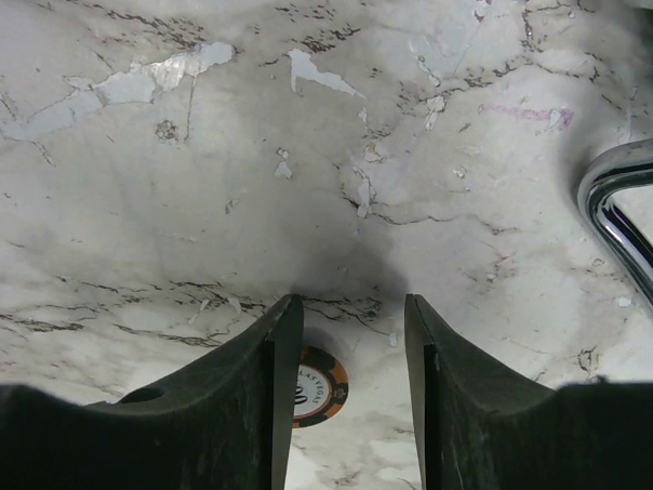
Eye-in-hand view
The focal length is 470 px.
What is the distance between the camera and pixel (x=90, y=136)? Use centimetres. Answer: 12.5 centimetres
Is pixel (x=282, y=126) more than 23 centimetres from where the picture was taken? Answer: No
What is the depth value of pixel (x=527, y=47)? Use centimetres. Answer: 11.2 centimetres
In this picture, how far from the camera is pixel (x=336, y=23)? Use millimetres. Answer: 110 millimetres
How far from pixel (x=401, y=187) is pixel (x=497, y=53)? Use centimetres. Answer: 4.3 centimetres
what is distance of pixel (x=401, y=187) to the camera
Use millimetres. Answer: 132 millimetres
